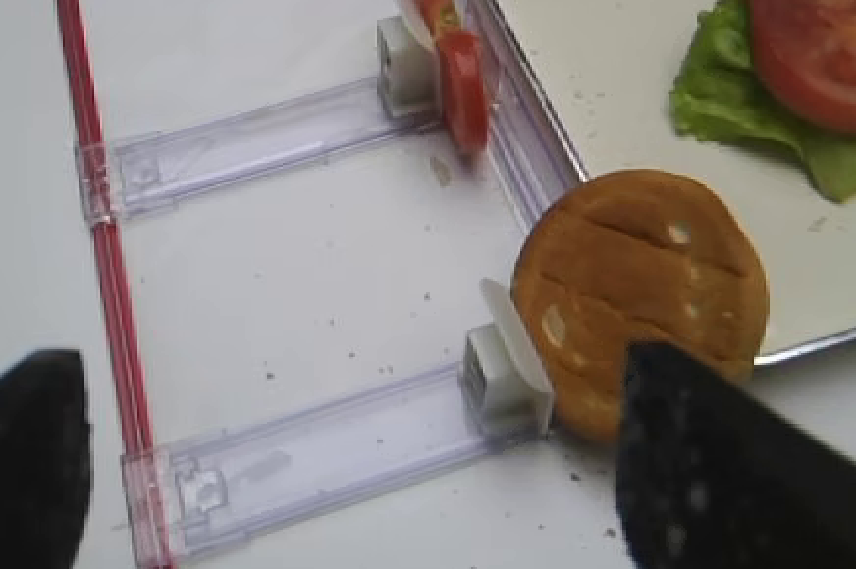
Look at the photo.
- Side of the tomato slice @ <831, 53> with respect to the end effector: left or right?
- Right.
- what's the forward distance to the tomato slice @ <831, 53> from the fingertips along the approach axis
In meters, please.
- 0.251 m.
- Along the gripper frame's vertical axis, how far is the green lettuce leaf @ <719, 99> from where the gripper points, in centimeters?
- Down by 3.6 cm.
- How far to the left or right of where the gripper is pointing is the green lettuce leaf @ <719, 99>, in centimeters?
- Right by 14.9 cm.
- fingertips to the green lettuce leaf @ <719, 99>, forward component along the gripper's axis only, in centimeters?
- 26.4 cm.
